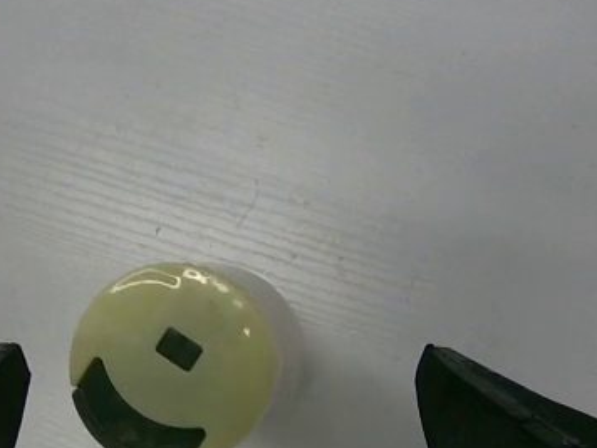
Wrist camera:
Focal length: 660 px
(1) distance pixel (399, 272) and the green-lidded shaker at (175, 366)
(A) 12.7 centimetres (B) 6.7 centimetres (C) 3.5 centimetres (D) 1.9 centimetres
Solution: A
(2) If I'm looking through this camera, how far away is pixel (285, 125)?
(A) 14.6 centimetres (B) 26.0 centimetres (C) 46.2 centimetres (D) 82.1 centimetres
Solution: B
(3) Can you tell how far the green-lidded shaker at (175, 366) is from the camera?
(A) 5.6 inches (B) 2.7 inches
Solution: A
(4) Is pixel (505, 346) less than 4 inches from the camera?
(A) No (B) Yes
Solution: A
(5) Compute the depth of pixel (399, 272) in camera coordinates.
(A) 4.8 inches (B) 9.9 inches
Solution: B
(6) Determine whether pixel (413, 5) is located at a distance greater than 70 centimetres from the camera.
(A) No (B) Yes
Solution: A
